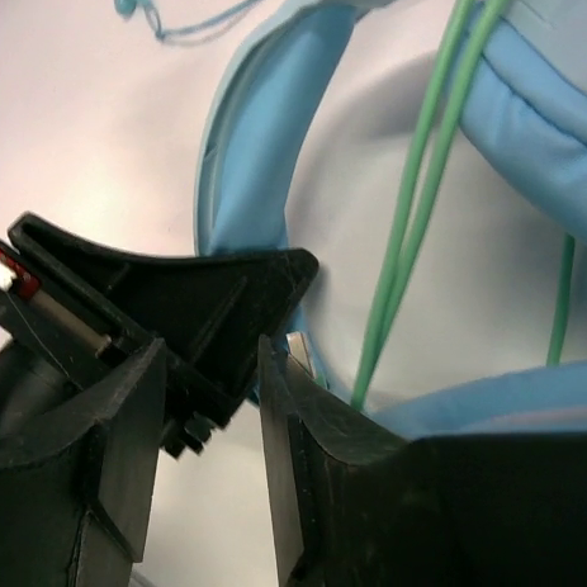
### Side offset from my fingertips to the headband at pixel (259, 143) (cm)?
1.6 centimeters right

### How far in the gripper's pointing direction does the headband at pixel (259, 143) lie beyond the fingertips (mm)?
approximately 72 millimeters

